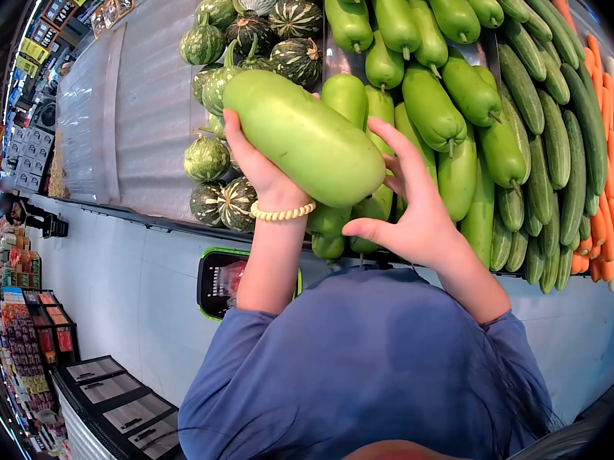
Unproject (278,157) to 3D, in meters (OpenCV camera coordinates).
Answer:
(-0.024, -0.063, 0.200)

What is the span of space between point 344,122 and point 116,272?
2725 millimetres

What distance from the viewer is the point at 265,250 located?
0.272m

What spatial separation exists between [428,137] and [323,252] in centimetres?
25.4

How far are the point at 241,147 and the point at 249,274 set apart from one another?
0.171m

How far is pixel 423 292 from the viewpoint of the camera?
254 mm

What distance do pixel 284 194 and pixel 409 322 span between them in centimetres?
18.5

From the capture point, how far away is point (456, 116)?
24.1 centimetres

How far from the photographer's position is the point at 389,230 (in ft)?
0.612

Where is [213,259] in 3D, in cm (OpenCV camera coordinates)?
(-49.1, 15.6, 117.3)

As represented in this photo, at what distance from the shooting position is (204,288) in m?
1.148

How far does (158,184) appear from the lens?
2.037 ft

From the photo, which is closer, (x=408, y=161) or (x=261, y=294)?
(x=408, y=161)

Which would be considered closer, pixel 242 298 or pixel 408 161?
pixel 408 161

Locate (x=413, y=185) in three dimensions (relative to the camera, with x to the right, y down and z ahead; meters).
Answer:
(0.086, -0.035, 0.173)

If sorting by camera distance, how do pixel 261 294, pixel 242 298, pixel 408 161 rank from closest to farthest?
pixel 408 161 → pixel 261 294 → pixel 242 298

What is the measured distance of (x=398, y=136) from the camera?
0.537 feet

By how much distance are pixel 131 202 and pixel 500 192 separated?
1042mm

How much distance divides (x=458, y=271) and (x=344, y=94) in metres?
0.280

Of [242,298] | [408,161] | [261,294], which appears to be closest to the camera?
[408,161]

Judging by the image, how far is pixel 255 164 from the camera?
221mm

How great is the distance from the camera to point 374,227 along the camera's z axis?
18.4cm
